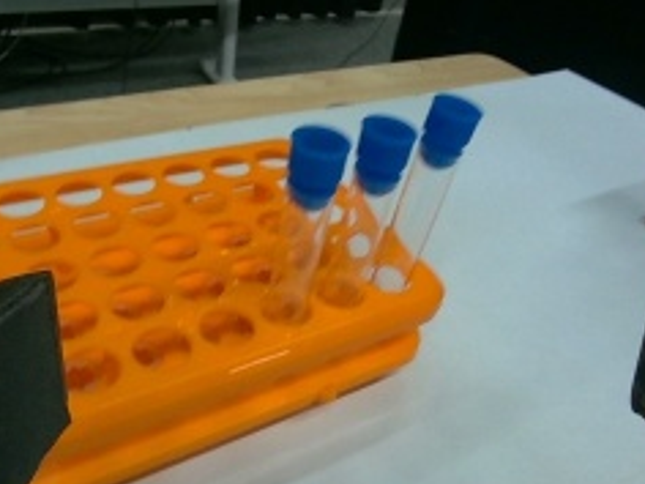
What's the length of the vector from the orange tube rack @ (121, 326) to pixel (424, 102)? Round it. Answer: ~14 in
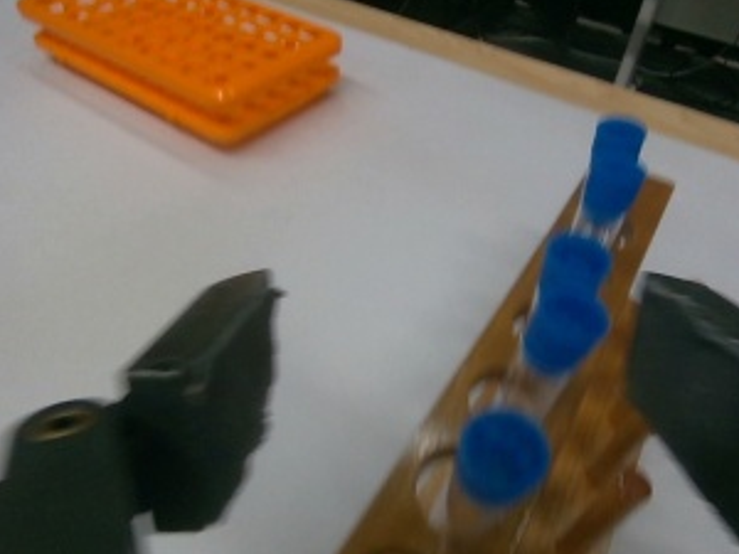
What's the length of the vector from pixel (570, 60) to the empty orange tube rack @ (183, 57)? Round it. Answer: ~72 in
